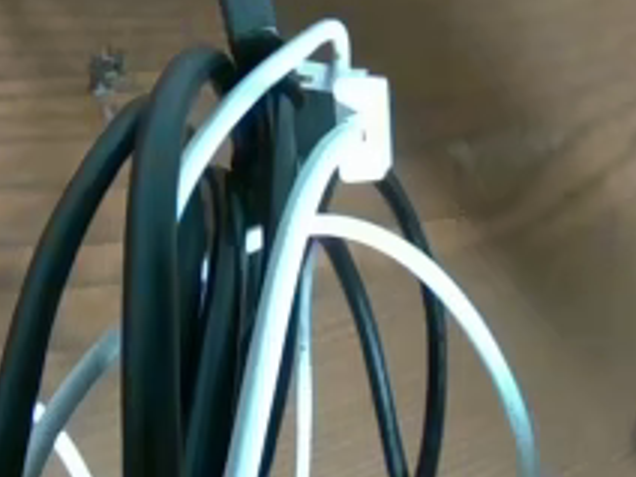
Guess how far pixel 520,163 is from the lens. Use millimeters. roughly 469 millimeters
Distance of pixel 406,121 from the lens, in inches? roughly 16.6 inches
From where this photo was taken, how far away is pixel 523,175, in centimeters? roughly 47.0 centimeters
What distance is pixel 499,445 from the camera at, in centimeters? roughly 43.7 centimeters
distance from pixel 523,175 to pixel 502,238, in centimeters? roughly 3.5 centimeters
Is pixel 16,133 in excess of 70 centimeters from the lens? no
